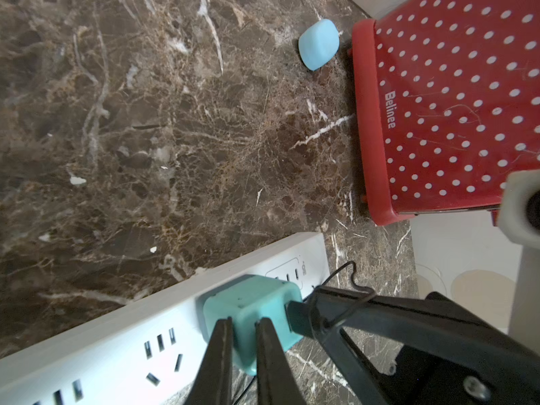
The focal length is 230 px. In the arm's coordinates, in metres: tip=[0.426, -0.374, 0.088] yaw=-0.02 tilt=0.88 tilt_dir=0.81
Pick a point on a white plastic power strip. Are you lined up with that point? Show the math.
White plastic power strip: pixel (117, 336)
Spot straight below the gripper: (238, 328)
Gap right in the image ≈ -0.038 m
Gap up in the image ≈ -0.007 m
Image right, in the arm's axes = (cos(yaw), sin(yaw)) = (cos(-0.02), sin(-0.02)) = (1.000, -0.020)
Image up, in the arm's axes = (-sin(yaw), cos(yaw)) = (0.020, 1.000)
Move = gap right × image right + gap up × image up = -0.038 × (1.000, -0.020) + (-0.007) × (0.020, 1.000) = (-0.038, -0.006) m
New position = tip + move = (0.426, -0.374) + (-0.038, -0.006) = (0.388, -0.380) m
Distance to move = √((-0.038)² + (-0.006)²) = 0.038 m
Lined up (within 0.02 m)? 0.038 ≥ 0.02, so no
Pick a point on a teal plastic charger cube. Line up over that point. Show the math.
Teal plastic charger cube: pixel (247, 308)
Spot straight below the gripper: (238, 328)
Gap right in the image ≈ 0.006 m
Gap up in the image ≈ 0.006 m
Image right, in the arm's axes = (cos(yaw), sin(yaw)) = (cos(-0.02), sin(-0.02)) = (1.000, -0.020)
Image up, in the arm's axes = (-sin(yaw), cos(yaw)) = (0.020, 1.000)
Move = gap right × image right + gap up × image up = 0.006 × (1.000, -0.020) + 0.006 × (0.020, 1.000) = (0.006, 0.006) m
New position = tip + move = (0.426, -0.374) + (0.006, 0.006) = (0.432, -0.368) m
Distance to move = √(0.006² + 0.006²) = 0.008 m
Lined up before moving (within 0.02 m)? 0.008 < 0.02, so yes
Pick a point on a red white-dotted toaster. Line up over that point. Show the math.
Red white-dotted toaster: pixel (447, 105)
Spot straight below the gripper: (238, 328)
Gap right in the image ≈ 0.261 m
Gap up in the image ≈ 0.170 m
Image right, in the arm's axes = (cos(yaw), sin(yaw)) = (cos(-0.02), sin(-0.02)) = (1.000, -0.020)
Image up, in the arm's axes = (-sin(yaw), cos(yaw)) = (0.020, 1.000)
Move = gap right × image right + gap up × image up = 0.261 × (1.000, -0.020) + 0.170 × (0.020, 1.000) = (0.264, 0.165) m
New position = tip + move = (0.426, -0.374) + (0.264, 0.165) = (0.690, -0.209) m
Distance to move = √(0.264² + 0.165²) = 0.311 m
Lined up before moving (within 0.02 m)? 0.311 ≥ 0.02, so no
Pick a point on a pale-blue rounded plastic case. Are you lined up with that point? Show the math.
Pale-blue rounded plastic case: pixel (319, 43)
Spot straight below the gripper: (238, 328)
Gap right in the image ≈ 0.145 m
Gap up in the image ≈ 0.233 m
Image right, in the arm's axes = (cos(yaw), sin(yaw)) = (cos(-0.02), sin(-0.02)) = (1.000, -0.020)
Image up, in the arm's axes = (-sin(yaw), cos(yaw)) = (0.020, 1.000)
Move = gap right × image right + gap up × image up = 0.145 × (1.000, -0.020) + 0.233 × (0.020, 1.000) = (0.150, 0.230) m
New position = tip + move = (0.426, -0.374) + (0.150, 0.230) = (0.576, -0.144) m
Distance to move = √(0.150² + 0.230²) = 0.275 m
Lined up (within 0.02 m)? 0.275 ≥ 0.02, so no
